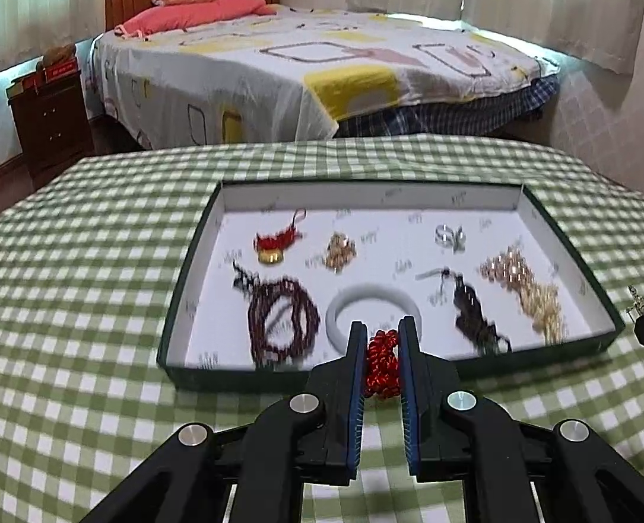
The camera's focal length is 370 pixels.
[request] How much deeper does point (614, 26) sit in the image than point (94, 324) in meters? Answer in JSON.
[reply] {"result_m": 0.646}
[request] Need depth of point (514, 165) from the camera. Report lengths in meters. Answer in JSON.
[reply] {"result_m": 0.507}
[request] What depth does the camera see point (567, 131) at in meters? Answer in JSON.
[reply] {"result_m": 1.399}
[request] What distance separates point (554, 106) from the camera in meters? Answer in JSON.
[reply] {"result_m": 1.385}
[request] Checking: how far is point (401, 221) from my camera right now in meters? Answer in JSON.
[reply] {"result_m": 0.358}
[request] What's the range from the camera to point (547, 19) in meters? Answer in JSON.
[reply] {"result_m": 1.102}
